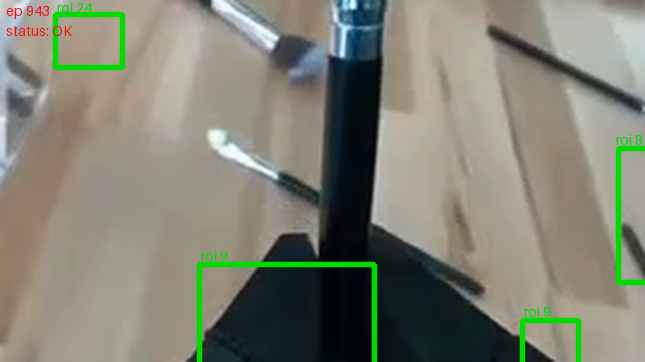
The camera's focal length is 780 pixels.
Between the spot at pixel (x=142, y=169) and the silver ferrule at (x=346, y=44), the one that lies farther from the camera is the spot at pixel (x=142, y=169).
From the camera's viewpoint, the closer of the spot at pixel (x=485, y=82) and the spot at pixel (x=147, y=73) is the spot at pixel (x=147, y=73).
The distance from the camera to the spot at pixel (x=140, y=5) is 42 cm.
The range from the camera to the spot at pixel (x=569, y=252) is 39 cm.
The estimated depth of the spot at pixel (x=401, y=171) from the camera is 39 cm.
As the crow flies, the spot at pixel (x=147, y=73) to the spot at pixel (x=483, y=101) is 19 cm.
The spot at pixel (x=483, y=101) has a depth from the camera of 45 cm.
